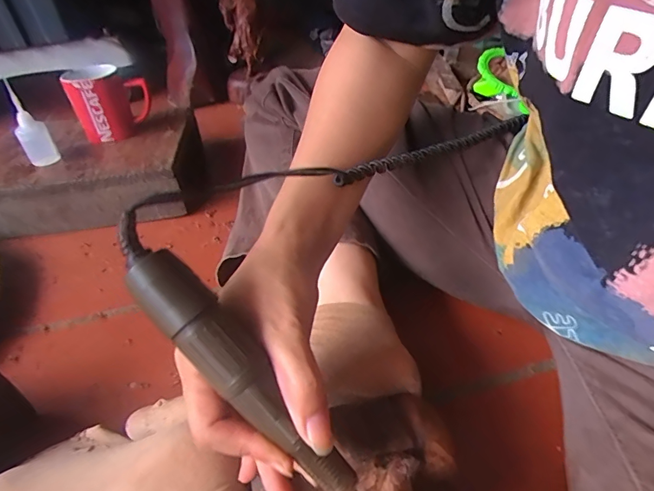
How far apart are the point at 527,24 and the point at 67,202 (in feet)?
1.80

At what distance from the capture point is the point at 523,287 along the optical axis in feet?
0.95

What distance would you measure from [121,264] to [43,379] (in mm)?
151

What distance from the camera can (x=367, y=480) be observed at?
242mm

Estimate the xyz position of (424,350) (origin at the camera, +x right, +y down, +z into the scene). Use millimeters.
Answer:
(101, 109, 447)

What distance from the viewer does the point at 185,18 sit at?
877 millimetres

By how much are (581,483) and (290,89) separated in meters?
0.41

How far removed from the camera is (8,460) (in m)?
0.32

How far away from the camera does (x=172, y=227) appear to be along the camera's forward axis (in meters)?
0.59

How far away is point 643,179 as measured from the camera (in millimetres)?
186

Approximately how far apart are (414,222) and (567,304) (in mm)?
150

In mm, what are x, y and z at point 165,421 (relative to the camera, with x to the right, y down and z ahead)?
(-114, 124, 304)

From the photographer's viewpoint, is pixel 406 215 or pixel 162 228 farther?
pixel 162 228

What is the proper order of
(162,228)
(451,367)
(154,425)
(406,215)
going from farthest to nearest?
(162,228) > (451,367) > (406,215) > (154,425)

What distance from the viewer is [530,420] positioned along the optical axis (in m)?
0.34

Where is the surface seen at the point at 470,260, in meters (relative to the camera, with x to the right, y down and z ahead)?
(0.125, 0.013, 0.374)

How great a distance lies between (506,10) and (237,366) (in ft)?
0.79

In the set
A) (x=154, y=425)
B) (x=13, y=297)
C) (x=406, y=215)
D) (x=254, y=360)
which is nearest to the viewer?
(x=254, y=360)

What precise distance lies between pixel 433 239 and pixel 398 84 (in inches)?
5.37

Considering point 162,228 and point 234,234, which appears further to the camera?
point 162,228

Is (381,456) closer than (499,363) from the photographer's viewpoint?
Yes

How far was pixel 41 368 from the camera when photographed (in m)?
0.42

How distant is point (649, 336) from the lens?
0.659ft
